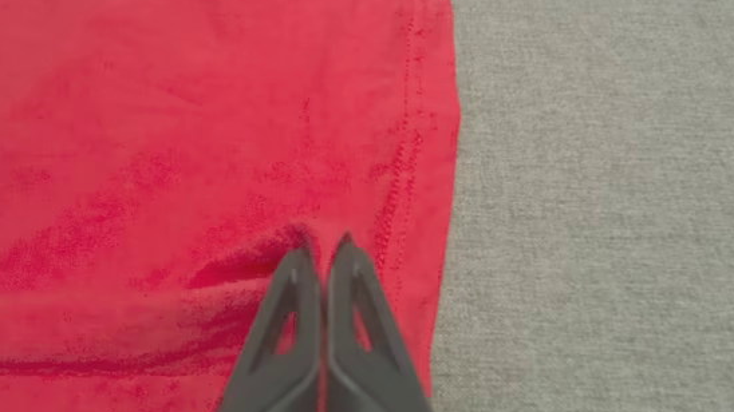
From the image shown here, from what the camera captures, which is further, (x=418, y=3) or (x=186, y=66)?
(x=418, y=3)

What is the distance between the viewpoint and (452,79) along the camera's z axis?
0.715 feet

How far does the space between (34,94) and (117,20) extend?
0.042 metres

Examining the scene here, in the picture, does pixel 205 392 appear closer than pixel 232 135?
Yes

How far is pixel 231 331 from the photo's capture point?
14.8cm

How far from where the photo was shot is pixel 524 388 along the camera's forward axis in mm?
159

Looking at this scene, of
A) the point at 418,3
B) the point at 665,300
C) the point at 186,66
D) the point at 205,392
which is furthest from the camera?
the point at 418,3

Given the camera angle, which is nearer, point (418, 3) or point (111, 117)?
point (111, 117)

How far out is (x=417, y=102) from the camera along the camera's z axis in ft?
0.671

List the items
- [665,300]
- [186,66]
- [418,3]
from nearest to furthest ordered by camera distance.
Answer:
1. [665,300]
2. [186,66]
3. [418,3]

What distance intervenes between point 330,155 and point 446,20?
80 mm

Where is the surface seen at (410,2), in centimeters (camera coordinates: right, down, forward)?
(1.5, -7.3, 23.6)

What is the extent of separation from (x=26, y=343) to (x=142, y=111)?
3.22 inches

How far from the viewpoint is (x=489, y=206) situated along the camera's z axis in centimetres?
19.1

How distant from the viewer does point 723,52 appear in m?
0.242

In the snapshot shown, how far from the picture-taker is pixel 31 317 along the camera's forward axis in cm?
14.9

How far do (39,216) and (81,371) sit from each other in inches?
1.95

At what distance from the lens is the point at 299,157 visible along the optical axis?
0.190m

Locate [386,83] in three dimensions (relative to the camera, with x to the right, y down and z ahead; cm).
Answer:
(0.6, -3.9, 20.8)

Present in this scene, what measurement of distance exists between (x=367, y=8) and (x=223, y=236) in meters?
0.106

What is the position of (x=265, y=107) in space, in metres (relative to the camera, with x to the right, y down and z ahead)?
(-0.032, -0.031, 0.204)

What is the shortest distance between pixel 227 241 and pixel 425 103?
0.250ft

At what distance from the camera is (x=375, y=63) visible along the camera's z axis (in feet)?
0.704
